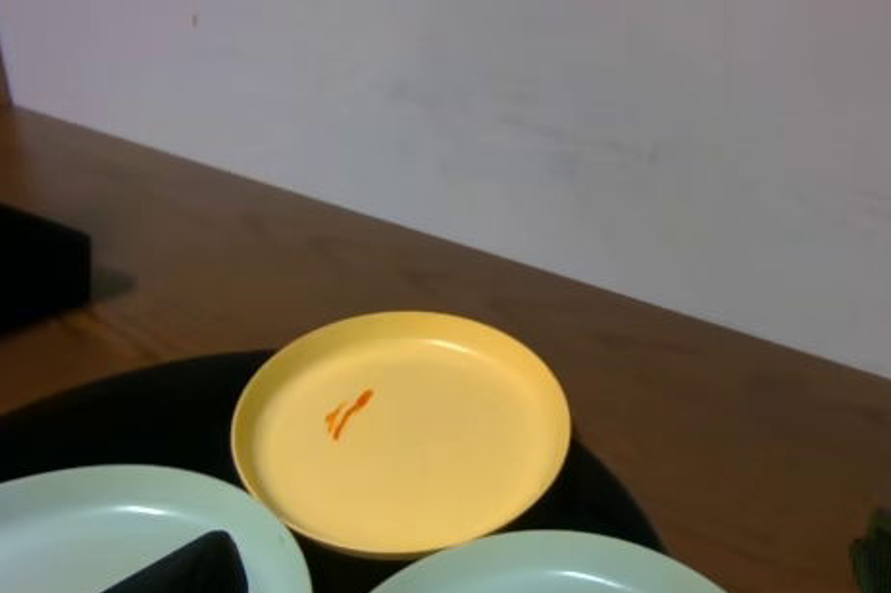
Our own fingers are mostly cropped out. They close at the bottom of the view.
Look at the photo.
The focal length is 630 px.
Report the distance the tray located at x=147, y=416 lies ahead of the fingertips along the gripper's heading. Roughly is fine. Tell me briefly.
Something like 0.23 m.
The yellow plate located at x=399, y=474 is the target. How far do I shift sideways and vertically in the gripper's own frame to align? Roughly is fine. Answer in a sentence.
Move 0.07 m left and 0.13 m down.
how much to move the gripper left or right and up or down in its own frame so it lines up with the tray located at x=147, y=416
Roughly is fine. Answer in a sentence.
Move the gripper 0.22 m left and 0.11 m down.
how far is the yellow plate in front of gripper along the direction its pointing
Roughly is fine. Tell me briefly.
Around 0.20 m to go.
